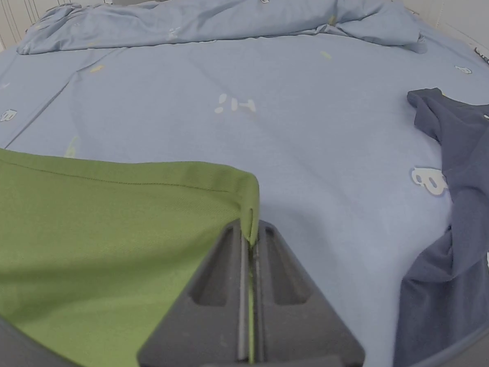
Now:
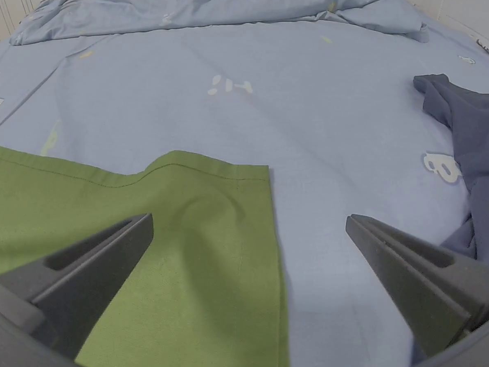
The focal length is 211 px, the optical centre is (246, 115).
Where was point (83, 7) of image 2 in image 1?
[90, 19]
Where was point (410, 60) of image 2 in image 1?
[406, 74]
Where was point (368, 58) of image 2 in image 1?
[365, 73]
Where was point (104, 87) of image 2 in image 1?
[117, 103]
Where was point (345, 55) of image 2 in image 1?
[343, 71]
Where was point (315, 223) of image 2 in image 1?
[310, 231]
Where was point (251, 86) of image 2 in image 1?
[255, 105]
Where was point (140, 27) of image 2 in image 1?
[147, 41]
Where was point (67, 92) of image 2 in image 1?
[80, 107]
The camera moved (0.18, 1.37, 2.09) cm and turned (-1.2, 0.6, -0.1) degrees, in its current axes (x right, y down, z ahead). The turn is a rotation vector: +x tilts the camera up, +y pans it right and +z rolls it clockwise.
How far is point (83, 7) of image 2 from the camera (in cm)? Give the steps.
Same point in image 1: (90, 19)
Lens distortion: too large to triangulate
Depth by eye ~ 50.3 cm
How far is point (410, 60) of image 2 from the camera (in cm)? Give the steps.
Same point in image 1: (406, 74)
Lens distortion: too large to triangulate
Depth by eye ~ 30.1 cm
